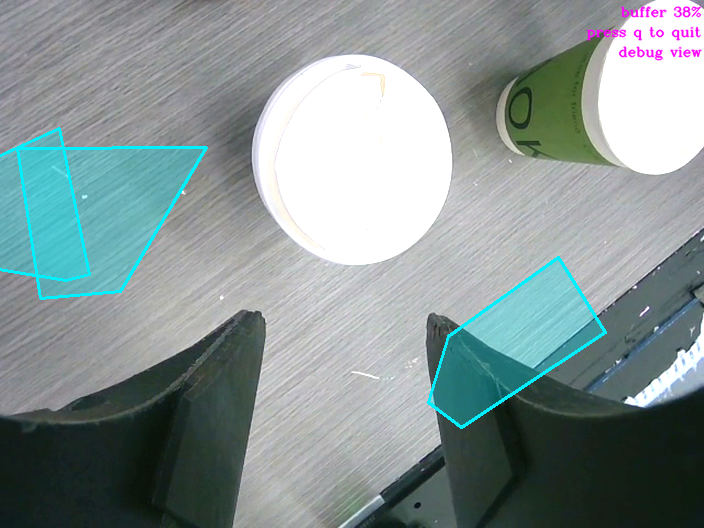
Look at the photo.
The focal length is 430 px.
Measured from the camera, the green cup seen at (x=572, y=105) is 23.7 centimeters away.
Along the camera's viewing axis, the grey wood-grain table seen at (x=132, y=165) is 26.0 centimeters out.
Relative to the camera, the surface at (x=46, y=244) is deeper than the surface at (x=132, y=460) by 19.5 centimeters.
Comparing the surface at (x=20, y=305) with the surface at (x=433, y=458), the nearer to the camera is the surface at (x=20, y=305).
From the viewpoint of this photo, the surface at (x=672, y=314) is 42.0 centimeters away.
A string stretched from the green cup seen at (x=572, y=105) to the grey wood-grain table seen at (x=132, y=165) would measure 25.8 centimeters.
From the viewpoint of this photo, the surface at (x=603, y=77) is 21.3 centimeters away.
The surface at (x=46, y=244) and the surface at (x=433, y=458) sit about 33.3 centimeters from each other.
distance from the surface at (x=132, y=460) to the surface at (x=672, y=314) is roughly 49.9 centimeters
